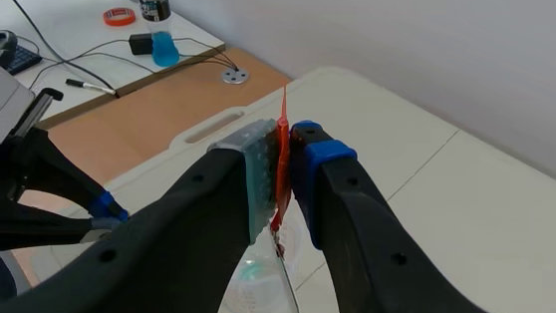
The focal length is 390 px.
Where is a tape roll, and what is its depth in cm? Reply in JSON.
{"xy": [119, 16], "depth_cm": 124.9}
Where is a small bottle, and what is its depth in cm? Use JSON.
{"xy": [151, 0], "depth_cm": 95.5}
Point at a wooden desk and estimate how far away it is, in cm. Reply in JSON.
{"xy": [149, 93], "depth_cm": 99.8}
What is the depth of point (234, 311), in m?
0.388
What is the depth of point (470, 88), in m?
0.719
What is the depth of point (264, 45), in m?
1.090
